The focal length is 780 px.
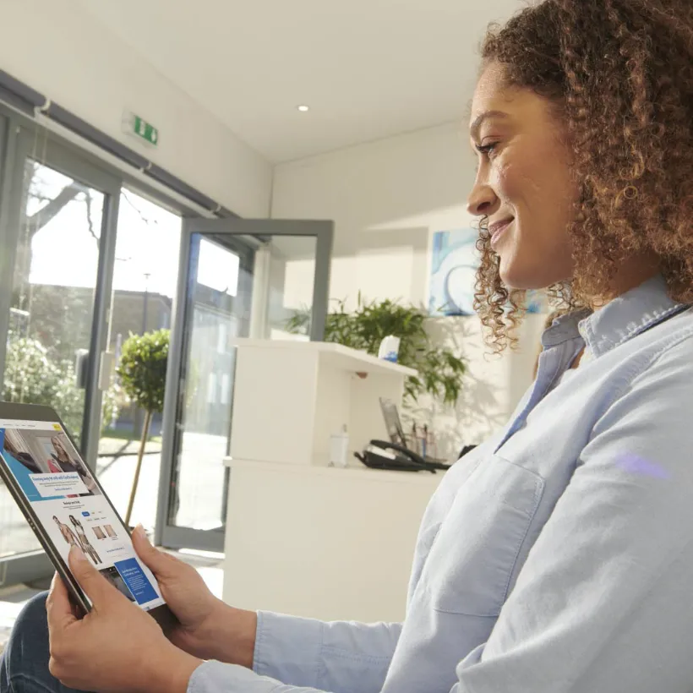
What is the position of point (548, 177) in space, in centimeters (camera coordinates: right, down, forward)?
(21, -18, 82)

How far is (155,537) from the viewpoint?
5020 mm

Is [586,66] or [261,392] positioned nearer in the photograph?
[586,66]

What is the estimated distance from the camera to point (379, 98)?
502 cm

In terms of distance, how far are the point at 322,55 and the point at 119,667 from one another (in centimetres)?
408

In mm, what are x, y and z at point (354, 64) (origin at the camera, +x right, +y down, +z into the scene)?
(46, -1613, 4492)

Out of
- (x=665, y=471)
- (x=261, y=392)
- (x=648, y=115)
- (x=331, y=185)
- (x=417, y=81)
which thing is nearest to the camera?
(x=665, y=471)

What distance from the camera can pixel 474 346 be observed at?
5316 millimetres

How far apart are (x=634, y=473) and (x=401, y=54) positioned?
13.9ft

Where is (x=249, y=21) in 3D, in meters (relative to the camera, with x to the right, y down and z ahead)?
(-0.49, -1.63, 3.94)

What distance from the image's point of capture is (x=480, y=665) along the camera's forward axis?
59 centimetres

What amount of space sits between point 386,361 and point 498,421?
2371mm

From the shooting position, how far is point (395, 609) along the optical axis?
2.26m

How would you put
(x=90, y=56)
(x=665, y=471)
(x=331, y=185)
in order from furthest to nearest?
(x=331, y=185) → (x=90, y=56) → (x=665, y=471)

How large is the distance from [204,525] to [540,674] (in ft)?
15.5

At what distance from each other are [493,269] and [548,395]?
467 millimetres

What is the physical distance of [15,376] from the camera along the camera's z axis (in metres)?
3.64

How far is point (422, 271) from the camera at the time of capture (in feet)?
18.1

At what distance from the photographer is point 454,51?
444 cm

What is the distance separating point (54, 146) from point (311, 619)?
3.37 meters

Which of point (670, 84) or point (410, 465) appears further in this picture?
point (410, 465)

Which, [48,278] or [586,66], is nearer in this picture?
[586,66]

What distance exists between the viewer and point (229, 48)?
13.7 ft
